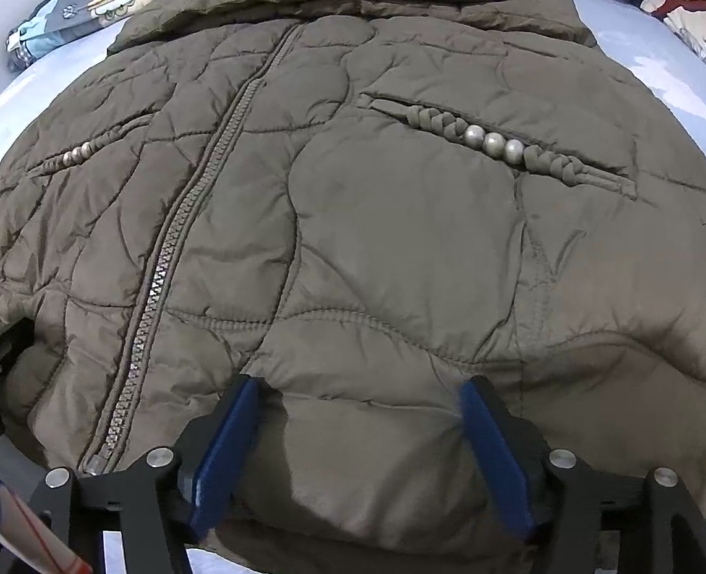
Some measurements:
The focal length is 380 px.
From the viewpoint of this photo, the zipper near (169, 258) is 0.136m away.
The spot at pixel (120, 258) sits 0.138m from the camera.
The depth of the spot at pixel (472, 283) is 0.119m.
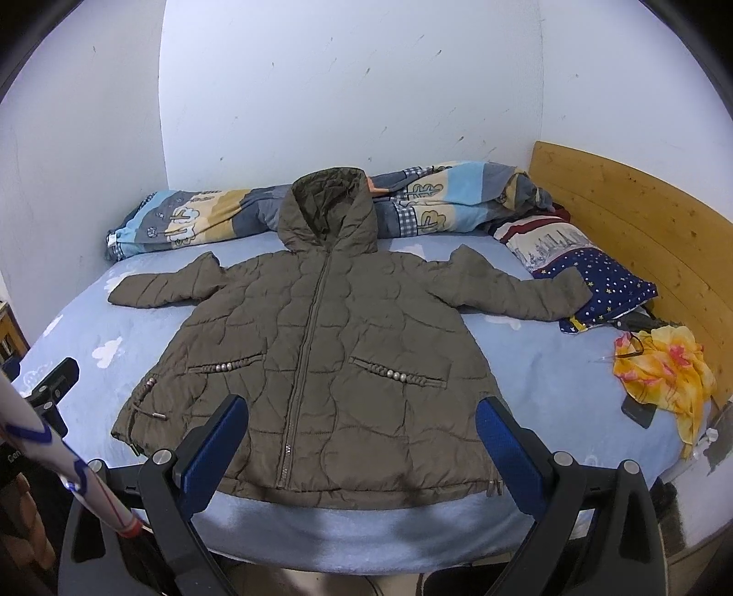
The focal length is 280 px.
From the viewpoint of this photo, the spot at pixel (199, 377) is 0.361m away.
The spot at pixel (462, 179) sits 0.814m from the camera.
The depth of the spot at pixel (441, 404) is 0.332m.
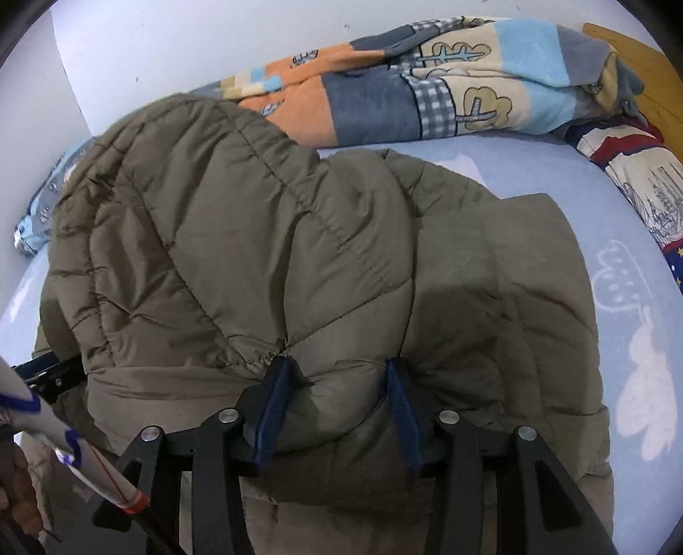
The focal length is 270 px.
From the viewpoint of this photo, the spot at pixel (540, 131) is 0.317m away.
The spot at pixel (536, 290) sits 0.109m from the camera.
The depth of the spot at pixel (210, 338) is 0.114m.
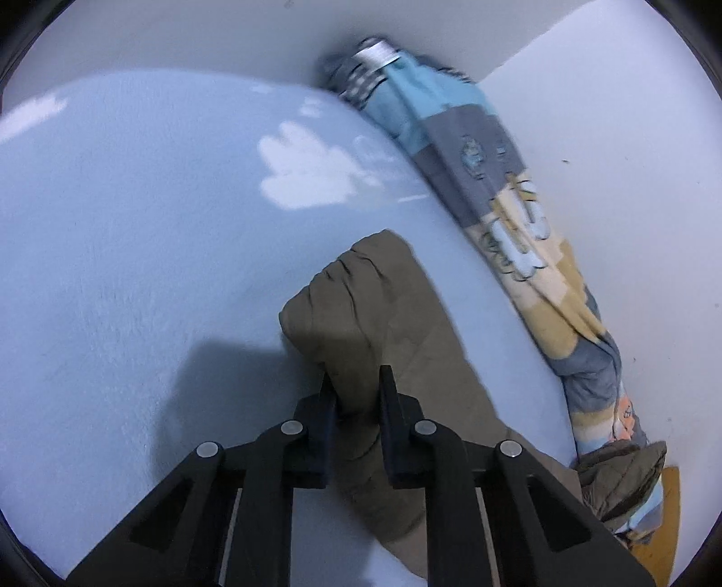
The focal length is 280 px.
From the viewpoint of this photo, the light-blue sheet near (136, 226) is 0.108m away.
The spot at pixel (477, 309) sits 0.300m from the camera.
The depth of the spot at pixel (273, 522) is 0.039m.
